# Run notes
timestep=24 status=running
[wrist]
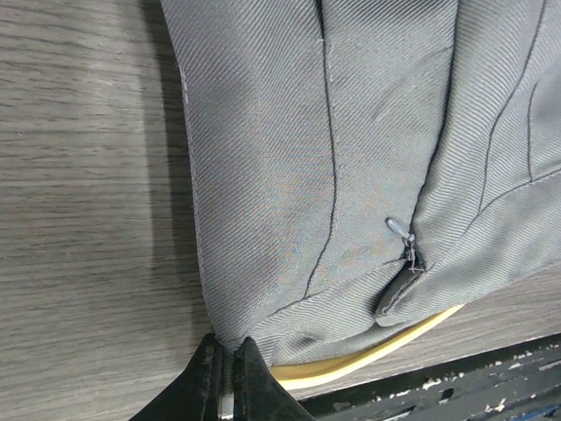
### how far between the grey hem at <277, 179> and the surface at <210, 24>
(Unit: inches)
2.1 inches

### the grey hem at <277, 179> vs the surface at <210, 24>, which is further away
the grey hem at <277, 179>

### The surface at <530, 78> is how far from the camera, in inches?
7.8 inches

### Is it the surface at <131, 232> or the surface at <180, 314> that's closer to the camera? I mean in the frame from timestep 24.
the surface at <131, 232>

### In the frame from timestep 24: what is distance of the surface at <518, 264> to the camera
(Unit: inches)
9.9 inches

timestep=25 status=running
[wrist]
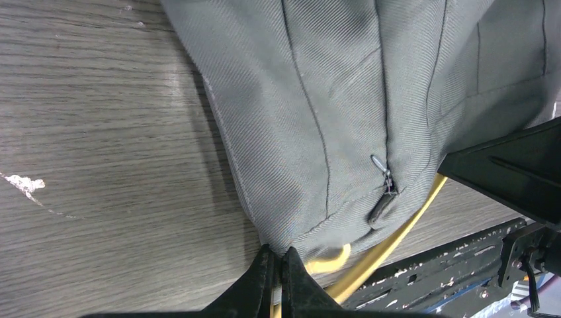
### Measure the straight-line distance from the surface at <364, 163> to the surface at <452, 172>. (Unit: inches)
3.1 inches

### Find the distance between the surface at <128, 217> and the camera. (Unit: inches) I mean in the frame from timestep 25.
5.4 inches

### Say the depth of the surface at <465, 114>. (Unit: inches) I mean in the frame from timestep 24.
7.3 inches

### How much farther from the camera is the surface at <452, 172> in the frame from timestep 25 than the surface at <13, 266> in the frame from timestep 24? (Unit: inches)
3.2 inches

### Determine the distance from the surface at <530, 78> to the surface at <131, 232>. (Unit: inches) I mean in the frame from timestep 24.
7.2 inches

